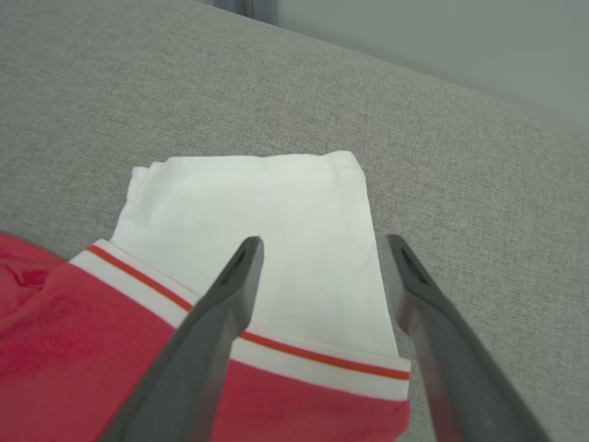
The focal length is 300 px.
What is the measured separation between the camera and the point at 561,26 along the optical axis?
1.223 feet

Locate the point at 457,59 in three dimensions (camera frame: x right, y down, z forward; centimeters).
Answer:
(26.6, -26.3, 47.2)

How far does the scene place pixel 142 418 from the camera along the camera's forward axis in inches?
2.06

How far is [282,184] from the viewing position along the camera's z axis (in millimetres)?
170

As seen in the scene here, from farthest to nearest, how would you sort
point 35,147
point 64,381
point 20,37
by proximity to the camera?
1. point 20,37
2. point 35,147
3. point 64,381

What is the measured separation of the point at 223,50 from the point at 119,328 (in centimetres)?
17.4

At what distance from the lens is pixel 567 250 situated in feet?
0.607

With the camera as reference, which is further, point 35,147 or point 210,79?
point 210,79

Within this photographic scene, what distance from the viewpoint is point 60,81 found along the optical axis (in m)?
0.173

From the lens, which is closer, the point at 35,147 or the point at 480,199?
the point at 35,147

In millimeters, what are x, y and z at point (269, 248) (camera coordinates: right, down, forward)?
(-13, 14, 159)

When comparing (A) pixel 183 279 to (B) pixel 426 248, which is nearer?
(A) pixel 183 279

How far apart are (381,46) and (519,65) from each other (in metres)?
0.219

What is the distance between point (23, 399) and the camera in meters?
0.129

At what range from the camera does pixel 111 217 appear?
0.505 ft

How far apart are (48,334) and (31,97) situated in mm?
127

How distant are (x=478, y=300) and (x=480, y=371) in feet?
0.425

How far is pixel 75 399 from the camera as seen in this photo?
13.2 centimetres

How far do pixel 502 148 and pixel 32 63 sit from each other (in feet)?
0.994

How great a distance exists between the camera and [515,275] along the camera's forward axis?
174 mm

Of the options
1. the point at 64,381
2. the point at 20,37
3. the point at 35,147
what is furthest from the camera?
the point at 20,37

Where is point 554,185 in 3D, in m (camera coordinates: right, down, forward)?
(0.184, -0.025, 0.200)

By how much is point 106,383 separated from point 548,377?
0.230 m
